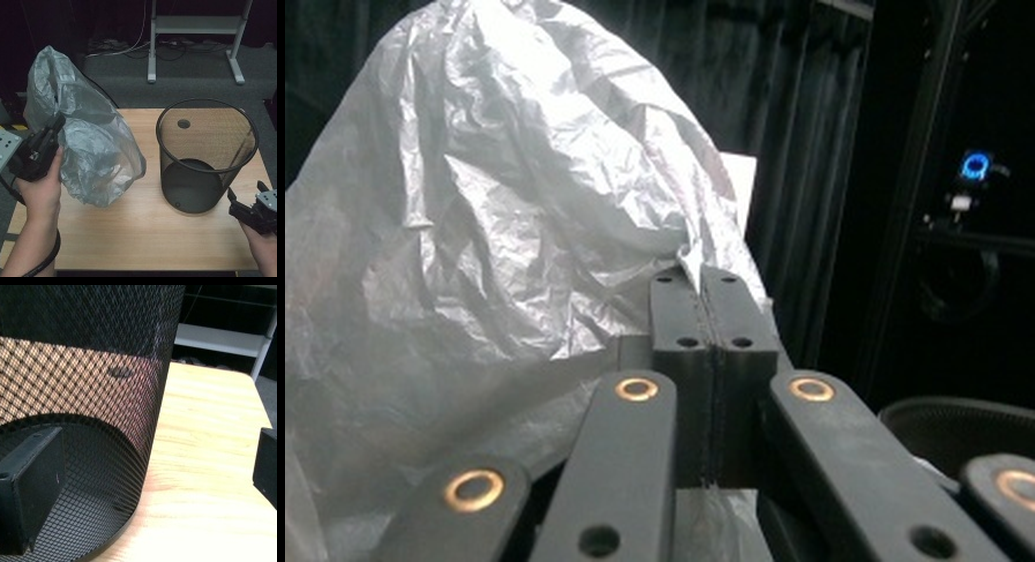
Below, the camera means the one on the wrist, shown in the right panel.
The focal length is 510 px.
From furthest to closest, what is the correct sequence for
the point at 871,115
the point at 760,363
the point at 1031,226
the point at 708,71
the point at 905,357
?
the point at 708,71 > the point at 905,357 > the point at 871,115 > the point at 1031,226 > the point at 760,363

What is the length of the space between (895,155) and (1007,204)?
31.3 cm

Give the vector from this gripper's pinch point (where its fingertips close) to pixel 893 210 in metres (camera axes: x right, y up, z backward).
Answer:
(0.676, 0.217, -1.397)

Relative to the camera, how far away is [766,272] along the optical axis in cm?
247.3

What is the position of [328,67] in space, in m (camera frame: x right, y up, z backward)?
(-1.124, 0.727, -1.671)

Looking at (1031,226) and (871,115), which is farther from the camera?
(871,115)

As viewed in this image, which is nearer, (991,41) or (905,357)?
(991,41)

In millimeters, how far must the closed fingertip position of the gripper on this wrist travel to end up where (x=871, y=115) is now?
1503

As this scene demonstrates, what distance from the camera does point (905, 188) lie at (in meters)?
1.490

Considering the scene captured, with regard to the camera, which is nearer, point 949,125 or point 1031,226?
point 1031,226

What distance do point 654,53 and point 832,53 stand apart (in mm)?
890

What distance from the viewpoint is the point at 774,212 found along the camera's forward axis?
2419 mm

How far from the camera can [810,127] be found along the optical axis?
7.945 ft

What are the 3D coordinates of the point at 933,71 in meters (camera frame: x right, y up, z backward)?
(0.768, 0.591, -1.453)

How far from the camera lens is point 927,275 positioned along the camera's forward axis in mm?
1542

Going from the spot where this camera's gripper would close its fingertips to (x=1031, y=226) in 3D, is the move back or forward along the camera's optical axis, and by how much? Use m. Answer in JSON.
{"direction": "forward", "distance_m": 1.151}

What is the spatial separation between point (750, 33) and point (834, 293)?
1.345m

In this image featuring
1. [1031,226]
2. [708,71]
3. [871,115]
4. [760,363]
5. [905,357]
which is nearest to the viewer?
[760,363]

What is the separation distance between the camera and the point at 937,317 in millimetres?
1513

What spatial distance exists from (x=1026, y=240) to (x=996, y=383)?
38.3 cm

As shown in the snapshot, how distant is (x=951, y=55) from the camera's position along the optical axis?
1.425 metres

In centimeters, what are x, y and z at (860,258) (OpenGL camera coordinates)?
(58.3, 6.5, -150.3)

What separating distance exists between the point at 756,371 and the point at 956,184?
5.242 ft

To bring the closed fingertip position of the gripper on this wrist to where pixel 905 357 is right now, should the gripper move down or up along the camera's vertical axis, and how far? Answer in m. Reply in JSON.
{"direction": "down", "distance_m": 0.227}

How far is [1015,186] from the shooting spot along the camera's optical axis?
4.283 ft

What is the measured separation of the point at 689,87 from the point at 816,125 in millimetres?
667

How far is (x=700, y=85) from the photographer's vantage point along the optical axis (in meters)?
2.193
